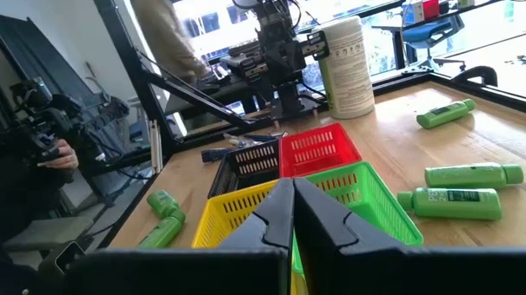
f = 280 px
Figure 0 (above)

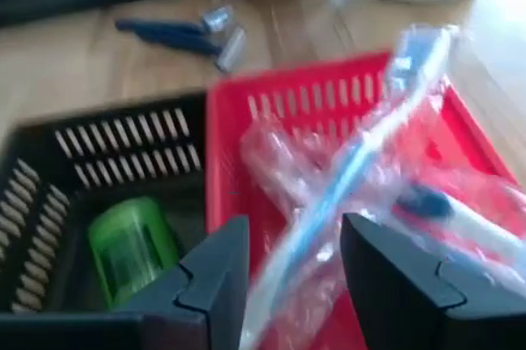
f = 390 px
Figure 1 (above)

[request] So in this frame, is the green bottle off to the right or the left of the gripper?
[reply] Left.
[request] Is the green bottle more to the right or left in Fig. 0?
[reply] Right.
